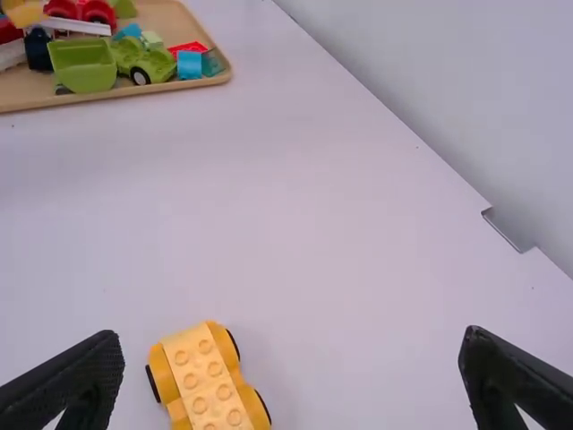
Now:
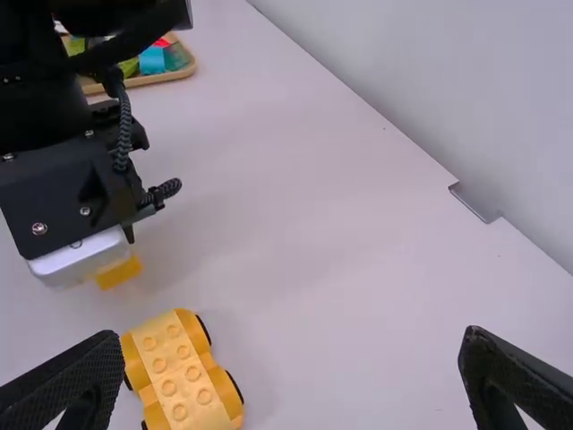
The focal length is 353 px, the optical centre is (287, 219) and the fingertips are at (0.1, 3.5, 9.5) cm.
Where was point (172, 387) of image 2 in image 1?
[203, 405]
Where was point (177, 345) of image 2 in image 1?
[209, 361]
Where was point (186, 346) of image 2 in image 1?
[218, 362]
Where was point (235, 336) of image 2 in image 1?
[263, 352]
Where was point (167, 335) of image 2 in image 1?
[199, 350]
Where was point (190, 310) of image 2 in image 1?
[221, 324]
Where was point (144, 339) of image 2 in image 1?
[176, 352]
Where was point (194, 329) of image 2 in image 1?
[225, 344]
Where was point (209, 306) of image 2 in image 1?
[237, 320]
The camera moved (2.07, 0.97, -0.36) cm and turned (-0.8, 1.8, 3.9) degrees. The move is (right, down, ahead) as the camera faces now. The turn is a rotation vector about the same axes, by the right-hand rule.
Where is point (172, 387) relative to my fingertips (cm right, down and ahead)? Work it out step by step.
Same point in image 1: (203, 405)
Lens distortion: small
Corrected for the turn = (203, 405) rotated by (0.8, -1.8, -3.9) degrees = (205, 406)
Parallax in x = 205 − 172 = 33 px
Pixels from centre = 205 − 287 = -82 px
Depth = (focal length × move right − pixels from centre × move ahead) / parallax = (353 × 2.07 − (-82) × (-0.36)) / 33 = (730.71 − 29.52) / 33 = 701.19 / 33 = 21.2 cm
Right of the camera ≈ -7.1 cm
Down from the camera ≈ 10.3 cm
From the fingertips = (right, down, depth) − fingertips = (-7.1, 10.3, 21.2) − (0.1, 3.5, 9.5) = (-7.2, 6.8, 11.7) cm
Between the fingers? no
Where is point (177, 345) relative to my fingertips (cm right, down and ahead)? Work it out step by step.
Same point in image 1: (209, 361)
Lens distortion: small
Corrected for the turn = (209, 361) rotated by (0.8, -1.8, -3.9) degrees = (207, 362)
Parallax in x = 207 − 177 = 30 px
Pixels from centre = 207 − 287 = -80 px
Depth = (focal length × move right − pixels from centre × move ahead) / parallax = (353 × 2.07 − (-80) × (-0.36)) / 30 = (730.71 − 28.8) / 30 = 701.91 / 30 = 23.4 cm
Right of the camera = (x − centre x) × depth / focal length = (177 − 287) × 23.4 / 353 = -7.3 cm
Down from the camera = (y − centre y) × depth / focal length = (345 − 219) × 23.4 / 353 = 8.4 cm
From the fingertips = (right, down, depth) − fingertips = (-7.3, 8.4, 23.4) − (0.1, 3.5, 9.5) = (-7.4, 4.9, 13.9) cm
Between the fingers? no
